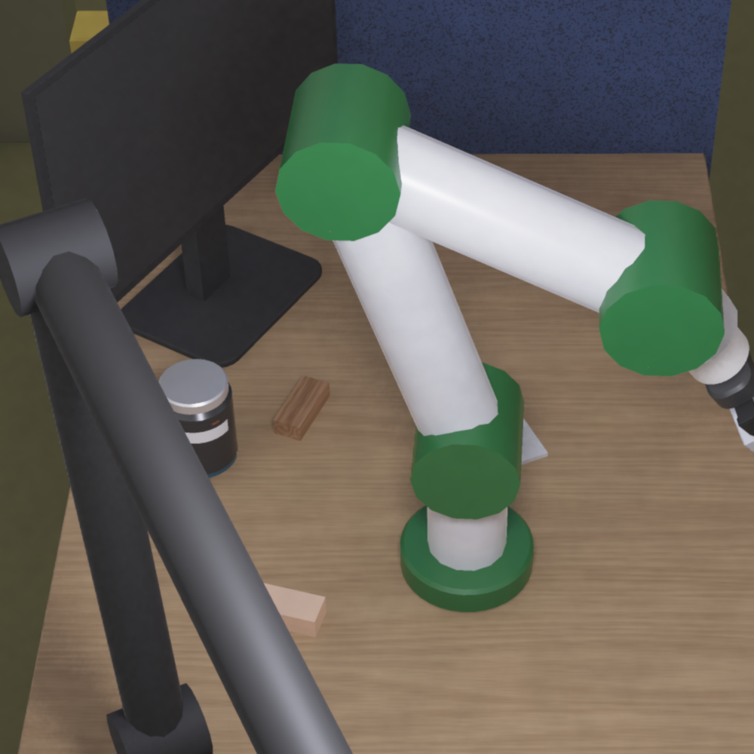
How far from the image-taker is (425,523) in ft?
6.462

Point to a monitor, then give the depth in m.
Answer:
(182, 155), 2.093 m

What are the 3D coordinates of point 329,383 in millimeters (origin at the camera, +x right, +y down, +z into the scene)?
(-54, 7, 2177)

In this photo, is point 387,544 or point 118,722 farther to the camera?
point 387,544

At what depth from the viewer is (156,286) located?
2.293 m

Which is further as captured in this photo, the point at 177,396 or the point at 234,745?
the point at 177,396

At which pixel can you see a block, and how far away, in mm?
(298, 609), 1903 mm

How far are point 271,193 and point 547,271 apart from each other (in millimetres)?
889

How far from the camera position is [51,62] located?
3.906 metres

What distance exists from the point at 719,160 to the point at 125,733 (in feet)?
8.493

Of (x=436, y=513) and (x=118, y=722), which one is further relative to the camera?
(x=436, y=513)

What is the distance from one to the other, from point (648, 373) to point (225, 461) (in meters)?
0.592

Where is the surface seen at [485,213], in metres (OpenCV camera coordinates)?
(0.091, -0.138, 1.592)

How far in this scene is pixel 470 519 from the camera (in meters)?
1.869

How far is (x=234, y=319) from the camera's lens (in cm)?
224.7

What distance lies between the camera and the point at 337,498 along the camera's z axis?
2.046 metres

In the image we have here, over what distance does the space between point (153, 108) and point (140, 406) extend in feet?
2.568

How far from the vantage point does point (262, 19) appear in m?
2.134

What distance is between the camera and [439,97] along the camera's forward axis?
2.429 meters
